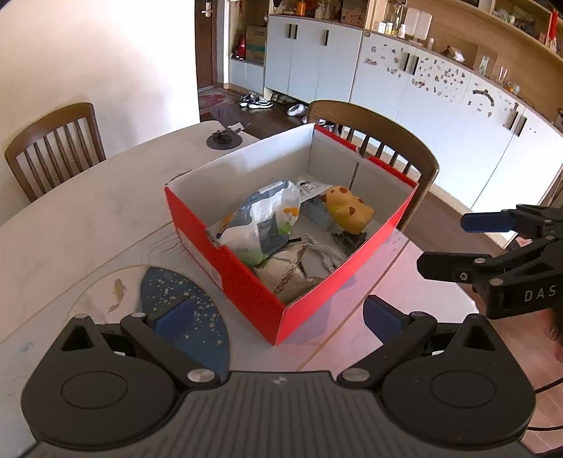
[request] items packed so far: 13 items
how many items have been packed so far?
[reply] 13 items have been packed so far.
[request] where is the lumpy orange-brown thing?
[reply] inside the red and white box
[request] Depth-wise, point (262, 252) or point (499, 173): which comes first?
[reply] point (262, 252)
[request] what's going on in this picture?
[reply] a black gripper is over a pale table with an open box of assorted items on it, in a room with wooden chairs and white cabinets.
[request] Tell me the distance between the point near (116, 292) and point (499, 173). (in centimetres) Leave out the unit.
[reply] 203.2
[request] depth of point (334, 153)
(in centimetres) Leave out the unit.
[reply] 43.2
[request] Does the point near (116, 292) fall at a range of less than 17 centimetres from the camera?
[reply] no
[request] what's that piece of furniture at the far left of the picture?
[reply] a wooden chair
